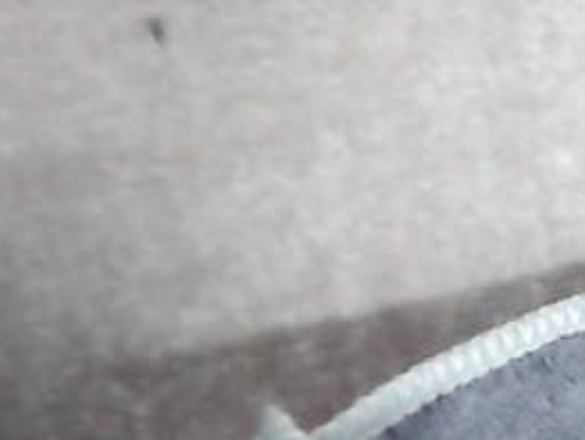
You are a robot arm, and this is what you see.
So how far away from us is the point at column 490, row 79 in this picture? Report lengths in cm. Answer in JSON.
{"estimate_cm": 17.3}

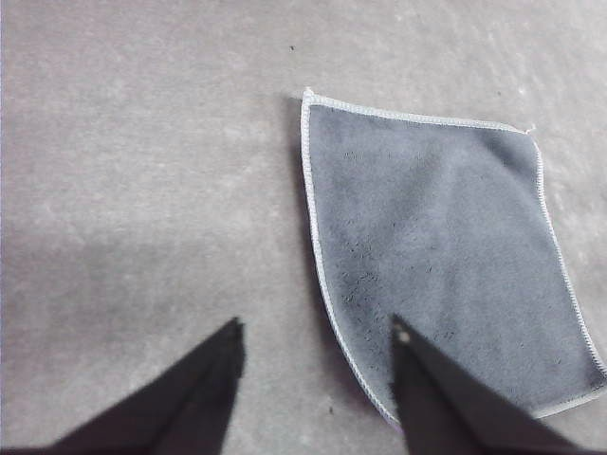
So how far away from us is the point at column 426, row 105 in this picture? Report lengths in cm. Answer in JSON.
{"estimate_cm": 37.2}

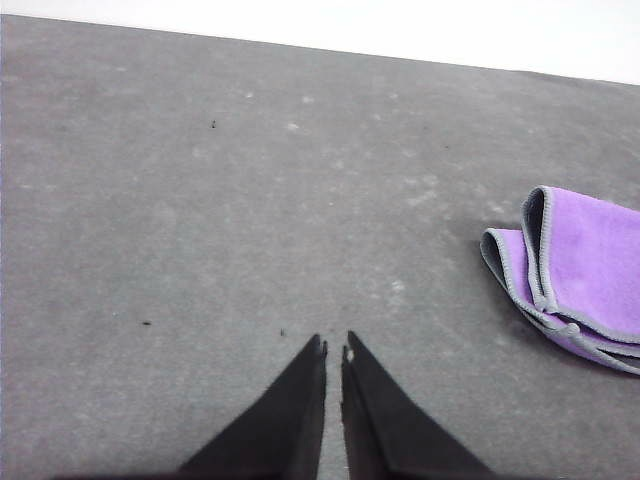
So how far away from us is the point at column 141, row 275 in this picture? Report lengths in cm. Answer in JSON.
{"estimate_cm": 27.6}

